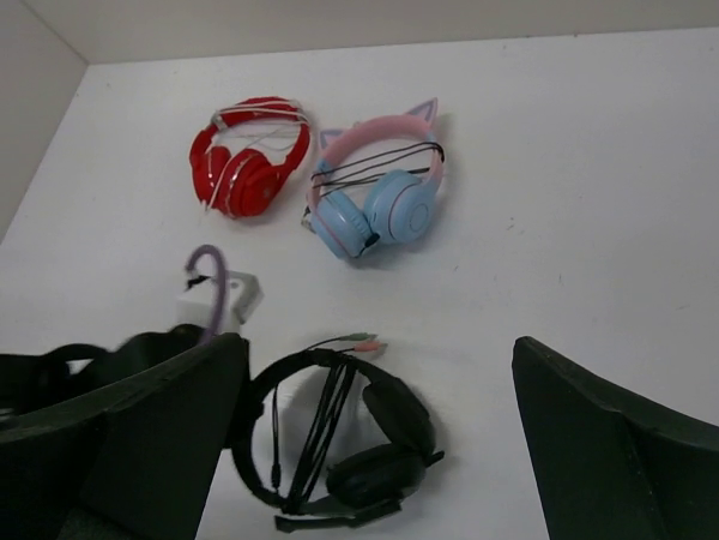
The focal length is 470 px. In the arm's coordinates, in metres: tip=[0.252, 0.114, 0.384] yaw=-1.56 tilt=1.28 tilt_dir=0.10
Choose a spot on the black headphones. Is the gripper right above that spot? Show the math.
Black headphones: pixel (368, 485)
Where the gripper would land: (485, 439)
Gap right in the image ~ -0.097 m
Gap up in the image ~ -0.044 m
Image right, in the arm's axes = (cos(yaw), sin(yaw)) = (cos(-1.56), sin(-1.56)) = (0.011, -1.000)
Image up, in the arm's axes = (-sin(yaw), cos(yaw)) = (1.000, 0.011)
Move = gap right * image right + gap up * image up = -0.097 * (0.011, -1.000) + (-0.044) * (1.000, 0.011) = (-0.045, 0.097) m
Goal = tip + move = (0.252, 0.114) + (-0.045, 0.097) = (0.207, 0.211) m
Distance to move = sqrt((-0.045)**2 + 0.097**2) = 0.107 m
Lined up (within 0.02 m)? 0.107 >= 0.02, so no
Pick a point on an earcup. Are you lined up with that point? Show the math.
Earcup: pixel (339, 222)
Where the gripper would land: (485, 439)
Gap right in the image ~ -0.139 m
Gap up in the image ~ 0.226 m
Image right, in the arm's axes = (cos(yaw), sin(yaw)) = (cos(-1.56), sin(-1.56)) = (0.011, -1.000)
Image up, in the arm's axes = (-sin(yaw), cos(yaw)) = (1.000, 0.011)
Move = gap right * image right + gap up * image up = -0.139 * (0.011, -1.000) + 0.226 * (1.000, 0.011) = (0.224, 0.141) m
Goal = tip + move = (0.252, 0.114) + (0.224, 0.141) = (0.476, 0.255) m
Distance to move = sqrt(0.224**2 + 0.141**2) = 0.265 m
Lined up (within 0.02 m)? 0.265 >= 0.02, so no
